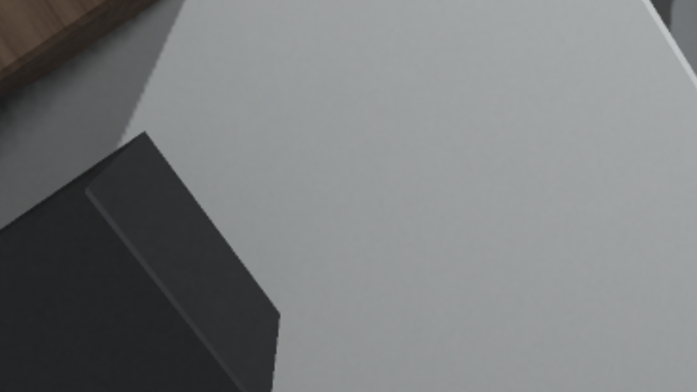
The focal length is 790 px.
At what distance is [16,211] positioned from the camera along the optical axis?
0.205m

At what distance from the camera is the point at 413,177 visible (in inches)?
8.11

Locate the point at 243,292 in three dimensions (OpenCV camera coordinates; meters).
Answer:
(-0.026, 0.024, 0.196)

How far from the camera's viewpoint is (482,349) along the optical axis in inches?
8.68

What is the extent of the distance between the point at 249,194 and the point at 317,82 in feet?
0.111

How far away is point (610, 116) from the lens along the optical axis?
0.204m

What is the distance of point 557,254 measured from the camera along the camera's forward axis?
0.213 metres

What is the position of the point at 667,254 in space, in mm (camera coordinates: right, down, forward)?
(86, 16, 215)

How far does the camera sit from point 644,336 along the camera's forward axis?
0.726 ft

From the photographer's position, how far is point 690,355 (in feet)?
0.733

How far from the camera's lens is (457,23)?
0.196 m
